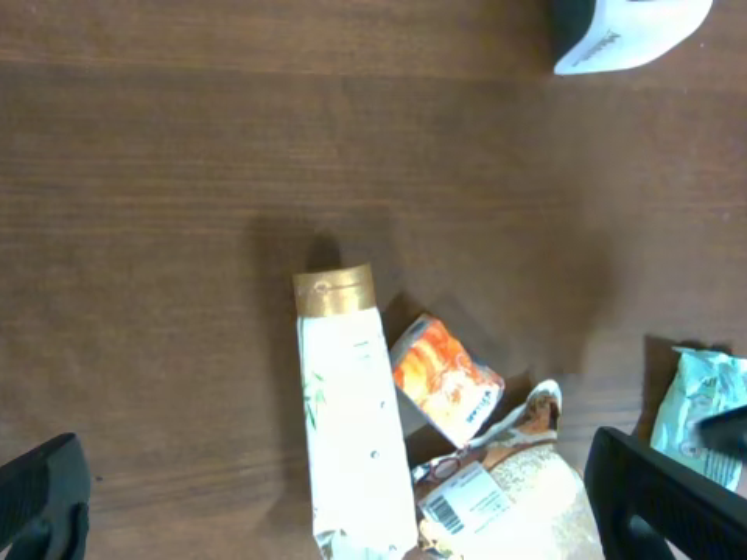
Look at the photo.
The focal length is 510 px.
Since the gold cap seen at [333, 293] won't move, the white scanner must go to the left in the image to meet it.
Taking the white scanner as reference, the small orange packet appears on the left side in the photo.
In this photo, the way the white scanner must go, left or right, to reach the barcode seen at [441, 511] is left.
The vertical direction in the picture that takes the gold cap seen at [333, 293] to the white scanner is up.
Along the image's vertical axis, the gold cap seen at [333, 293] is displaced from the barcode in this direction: up.
